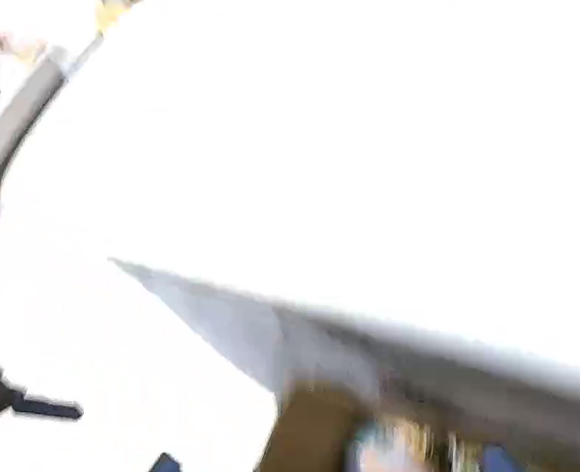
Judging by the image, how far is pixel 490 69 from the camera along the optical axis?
0.704 feet

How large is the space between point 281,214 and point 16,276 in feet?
6.36

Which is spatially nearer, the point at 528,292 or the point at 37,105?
the point at 528,292

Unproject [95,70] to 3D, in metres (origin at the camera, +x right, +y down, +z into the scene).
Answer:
(-0.210, -0.190, 0.439)

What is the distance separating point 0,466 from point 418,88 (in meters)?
1.79

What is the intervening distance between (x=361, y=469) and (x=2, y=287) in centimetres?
180.6

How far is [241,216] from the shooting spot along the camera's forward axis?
0.732ft

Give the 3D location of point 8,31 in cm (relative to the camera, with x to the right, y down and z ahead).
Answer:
(-157.0, -123.9, 198.8)

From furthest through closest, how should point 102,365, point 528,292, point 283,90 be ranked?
1. point 102,365
2. point 283,90
3. point 528,292

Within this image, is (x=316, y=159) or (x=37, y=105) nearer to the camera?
(x=316, y=159)

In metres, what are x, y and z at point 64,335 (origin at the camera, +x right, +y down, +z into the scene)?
(-0.783, 0.302, 1.393)

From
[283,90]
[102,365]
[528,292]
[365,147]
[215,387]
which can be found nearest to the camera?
[528,292]

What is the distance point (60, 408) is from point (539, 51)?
0.37 metres

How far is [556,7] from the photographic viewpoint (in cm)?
22.7

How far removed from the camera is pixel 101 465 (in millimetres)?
1078

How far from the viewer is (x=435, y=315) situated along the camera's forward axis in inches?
6.21

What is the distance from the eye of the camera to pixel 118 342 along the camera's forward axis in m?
1.26

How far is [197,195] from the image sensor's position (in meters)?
0.25

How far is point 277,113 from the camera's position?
256 millimetres

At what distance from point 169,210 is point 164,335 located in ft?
3.38

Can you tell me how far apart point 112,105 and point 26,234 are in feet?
6.01

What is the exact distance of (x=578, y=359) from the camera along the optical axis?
5.02 inches
